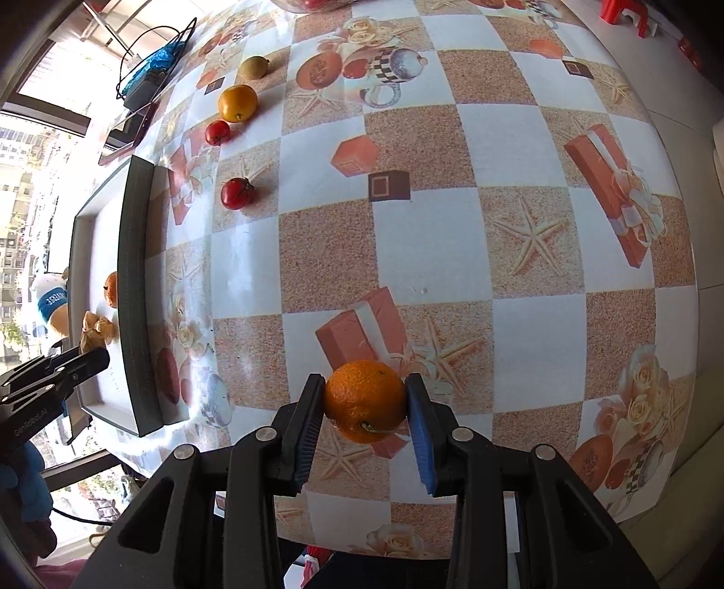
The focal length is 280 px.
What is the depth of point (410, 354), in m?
0.179
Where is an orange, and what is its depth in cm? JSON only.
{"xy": [365, 403], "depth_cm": 9.4}
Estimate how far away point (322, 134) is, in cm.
19.1
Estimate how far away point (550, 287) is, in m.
0.155
